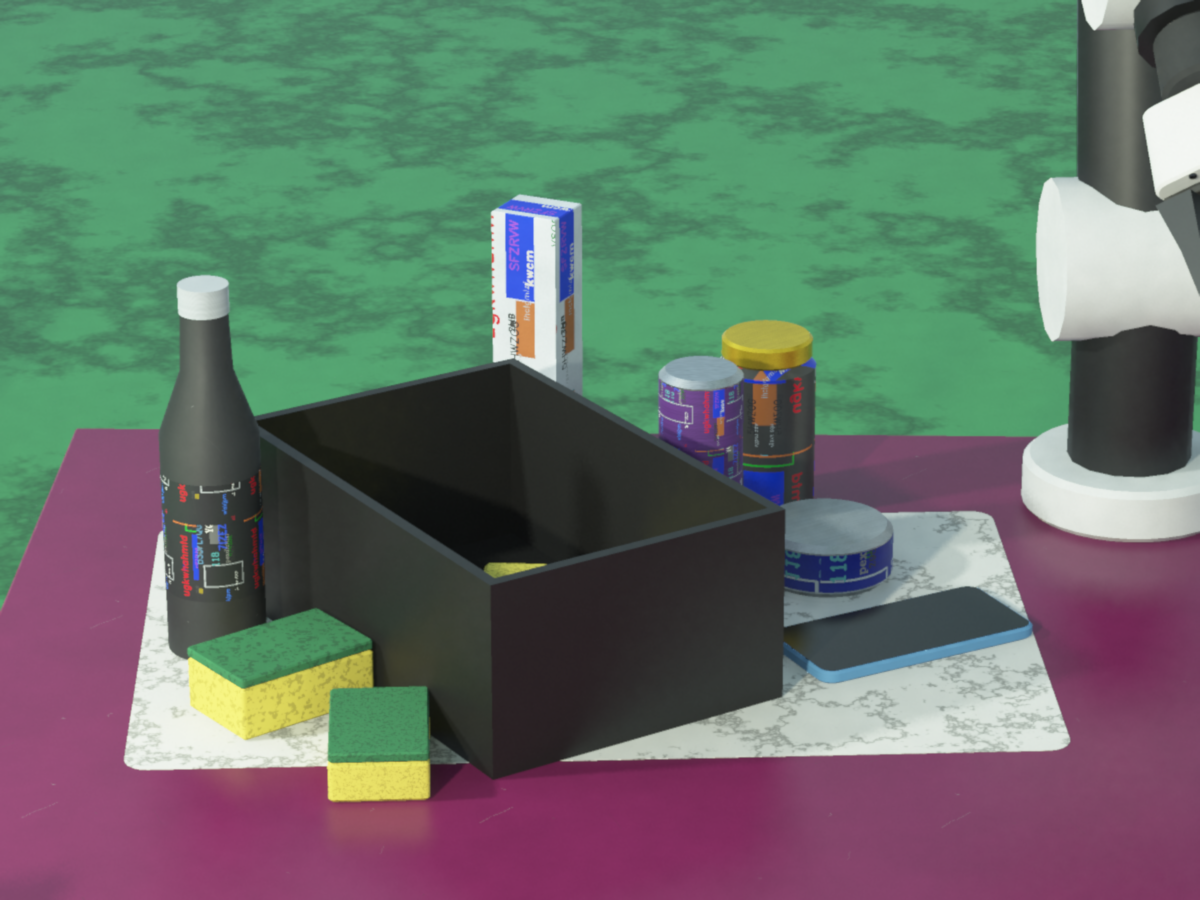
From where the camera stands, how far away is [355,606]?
7.689ft

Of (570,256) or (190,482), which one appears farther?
(570,256)

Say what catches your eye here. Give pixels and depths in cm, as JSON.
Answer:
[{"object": "jar", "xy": [776, 407], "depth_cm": 255.8}, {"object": "bottle", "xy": [210, 481], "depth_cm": 234.4}]

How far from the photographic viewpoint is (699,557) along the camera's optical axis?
2.273 metres

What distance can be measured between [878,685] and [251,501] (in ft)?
1.274

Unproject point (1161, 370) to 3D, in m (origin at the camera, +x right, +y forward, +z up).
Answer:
(0.360, 2.543, 0.051)

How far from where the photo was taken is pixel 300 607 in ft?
7.898

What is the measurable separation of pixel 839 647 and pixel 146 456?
562mm

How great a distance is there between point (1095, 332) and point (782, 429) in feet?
0.689

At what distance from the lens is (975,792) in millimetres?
2226

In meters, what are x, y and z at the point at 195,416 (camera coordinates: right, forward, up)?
(-0.238, 2.336, 0.020)

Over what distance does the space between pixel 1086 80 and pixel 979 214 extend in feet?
8.508

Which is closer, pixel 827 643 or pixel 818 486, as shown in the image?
pixel 827 643

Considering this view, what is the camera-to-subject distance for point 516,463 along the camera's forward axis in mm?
2541

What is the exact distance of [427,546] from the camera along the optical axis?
7.383 feet

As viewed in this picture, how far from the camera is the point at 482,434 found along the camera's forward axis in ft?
8.293

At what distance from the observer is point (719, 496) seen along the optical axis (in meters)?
2.341

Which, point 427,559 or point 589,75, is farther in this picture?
point 589,75
